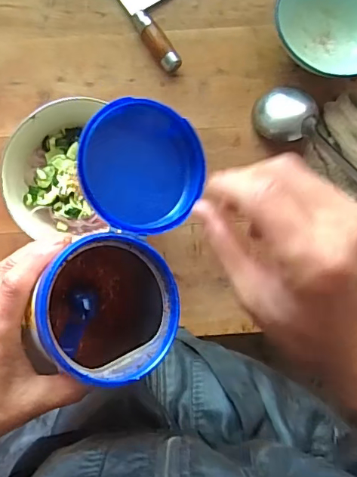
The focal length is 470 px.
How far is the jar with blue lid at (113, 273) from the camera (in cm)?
37.8
